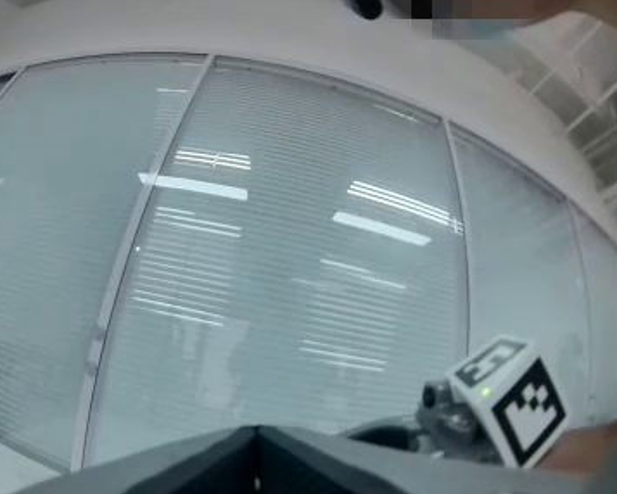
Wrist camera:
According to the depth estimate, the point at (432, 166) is 1099 millimetres from the camera.
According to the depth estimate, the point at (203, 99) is 926 millimetres from the camera.
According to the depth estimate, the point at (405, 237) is 902 millimetres from the camera.
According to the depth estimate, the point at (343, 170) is 943 millimetres from the camera.
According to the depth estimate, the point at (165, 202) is 713 millimetres from the camera.
